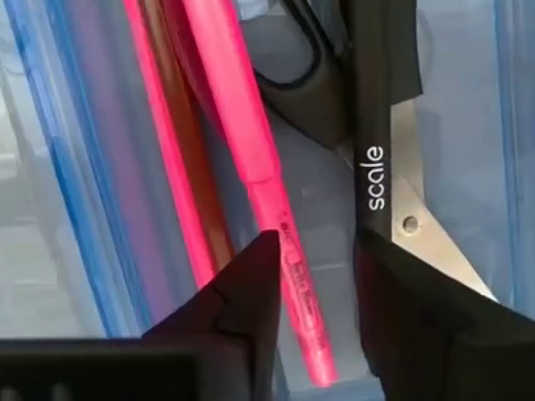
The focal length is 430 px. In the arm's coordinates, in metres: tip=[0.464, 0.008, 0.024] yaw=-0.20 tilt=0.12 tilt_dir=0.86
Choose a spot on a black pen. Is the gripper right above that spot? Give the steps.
Black pen: at (367, 57)
Where the gripper would land: (299, 207)
Offset right in the image ≈ 0.015 m
Offset up in the image ≈ 0.046 m
Image right, in the arm's axes = (cos(yaw), sin(yaw)) = (cos(-0.20), sin(-0.20)) = (0.980, -0.199)
Image up, in the arm's axes = (-sin(yaw), cos(yaw)) = (0.199, 0.980)
Move = offset right × image right + offset up × image up = 0.015 × (0.980, -0.199) + 0.046 × (0.199, 0.980) = (0.024, 0.042) m
Goal = tip + move = (0.464, 0.008) + (0.024, 0.042) = (0.488, 0.050) m
Length of the move = √(0.024² + 0.042²) = 0.048 m
Lined up (within 0.02 m)? 0.048 ≥ 0.02, so no
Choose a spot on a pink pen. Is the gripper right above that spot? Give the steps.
Pink pen: at (229, 70)
Where the gripper would land: (299, 207)
Offset right in the image ≈ -0.020 m
Offset up in the image ≈ 0.043 m
Image right, in the arm's axes = (cos(yaw), sin(yaw)) = (cos(-0.20), sin(-0.20)) = (0.980, -0.199)
Image up, in the arm's axes = (-sin(yaw), cos(yaw)) = (0.199, 0.980)
Move = offset right × image right + offset up × image up = -0.020 × (0.980, -0.199) + 0.043 × (0.199, 0.980) = (-0.011, 0.046) m
Goal = tip + move = (0.464, 0.008) + (-0.011, 0.046) = (0.453, 0.054) m
Length of the move = √((-0.011)² + 0.046²) = 0.047 m
Lined up (within 0.02 m)? 0.047 ≥ 0.02, so no
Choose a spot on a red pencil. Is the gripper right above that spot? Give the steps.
Red pencil: at (158, 107)
Where the gripper would land: (299, 207)
Offset right in the image ≈ -0.040 m
Offset up in the image ≈ 0.033 m
Image right, in the arm's axes = (cos(yaw), sin(yaw)) = (cos(-0.20), sin(-0.20)) = (0.980, -0.199)
Image up, in the arm's axes = (-sin(yaw), cos(yaw)) = (0.199, 0.980)
Move = offset right × image right + offset up × image up = -0.040 × (0.980, -0.199) + 0.033 × (0.199, 0.980) = (-0.033, 0.040) m
Goal = tip + move = (0.464, 0.008) + (-0.033, 0.040) = (0.431, 0.048) m
Length of the move = √((-0.033)² + 0.040²) = 0.052 m
Lined up (within 0.02 m)? 0.052 ≥ 0.02, so no
